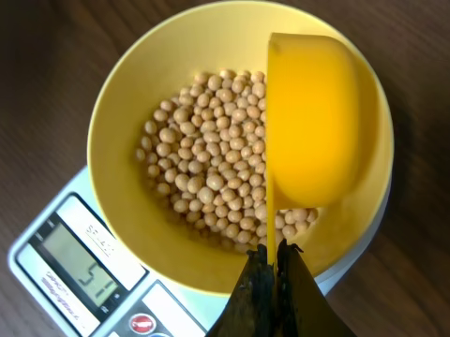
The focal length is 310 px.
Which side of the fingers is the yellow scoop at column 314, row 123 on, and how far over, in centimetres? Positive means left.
-1.5

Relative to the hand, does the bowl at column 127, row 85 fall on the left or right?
left

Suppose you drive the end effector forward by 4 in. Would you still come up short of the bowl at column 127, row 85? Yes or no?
no

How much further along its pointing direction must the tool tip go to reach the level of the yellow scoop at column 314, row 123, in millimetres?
18

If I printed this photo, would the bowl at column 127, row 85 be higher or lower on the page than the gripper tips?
higher

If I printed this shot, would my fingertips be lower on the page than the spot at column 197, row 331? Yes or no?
no

